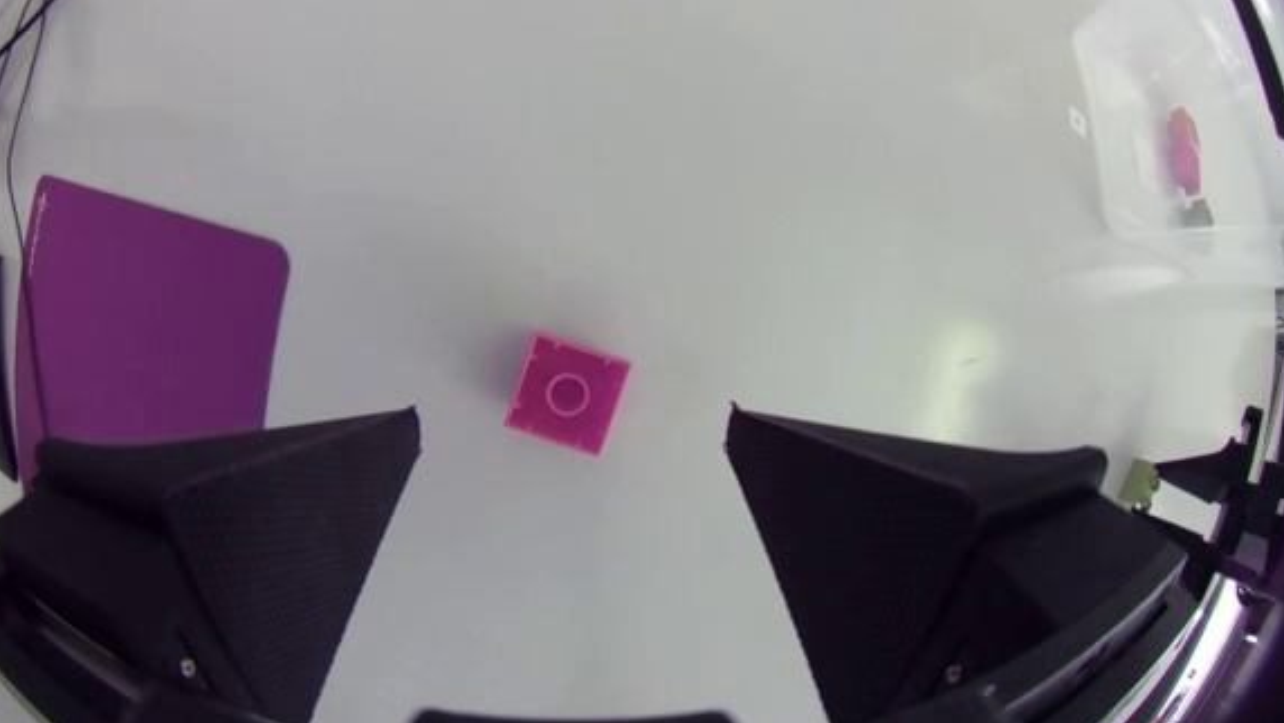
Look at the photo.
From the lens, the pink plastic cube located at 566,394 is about 0.157 m away.
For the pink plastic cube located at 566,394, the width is 0.031 m.
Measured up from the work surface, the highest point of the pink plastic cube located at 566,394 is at 0.022 m.
